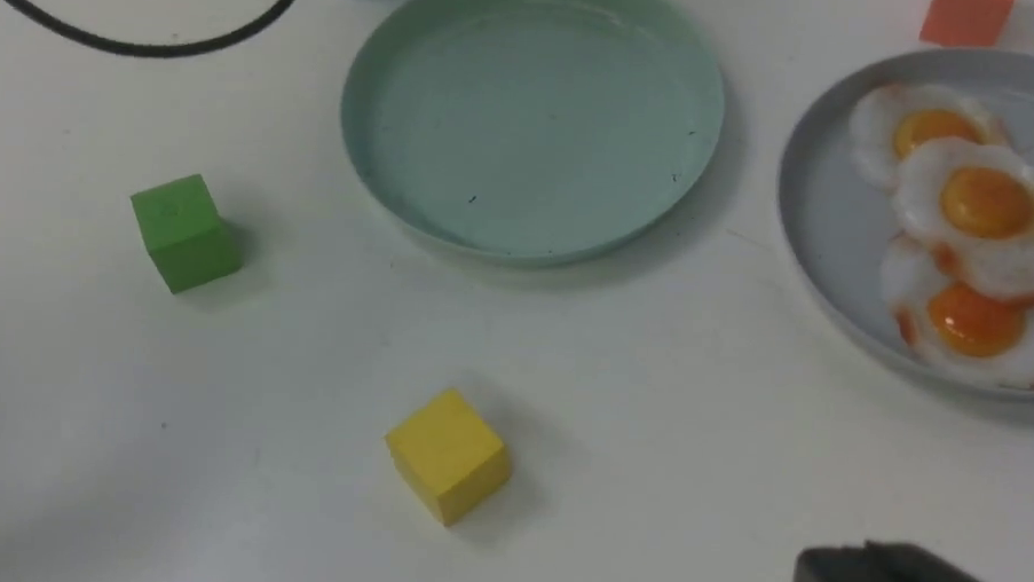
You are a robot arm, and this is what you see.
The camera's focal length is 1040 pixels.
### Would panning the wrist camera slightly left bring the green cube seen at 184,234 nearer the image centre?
yes

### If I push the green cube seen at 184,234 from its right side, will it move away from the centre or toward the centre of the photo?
away from the centre

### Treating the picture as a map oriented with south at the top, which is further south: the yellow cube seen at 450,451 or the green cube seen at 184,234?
the green cube

